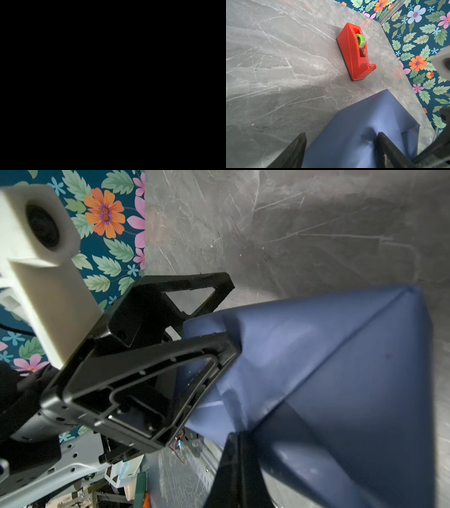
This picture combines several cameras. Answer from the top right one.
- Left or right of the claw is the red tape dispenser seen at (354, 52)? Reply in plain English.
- With the gripper as reference, the red tape dispenser seen at (354, 52) sits to the right.
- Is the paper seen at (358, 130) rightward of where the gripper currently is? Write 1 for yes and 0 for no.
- 1
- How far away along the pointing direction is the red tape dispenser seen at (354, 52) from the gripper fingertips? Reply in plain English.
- Moving straight along its axis, the tool tip reaches the level of the red tape dispenser seen at (354, 52) after 0.222 meters.
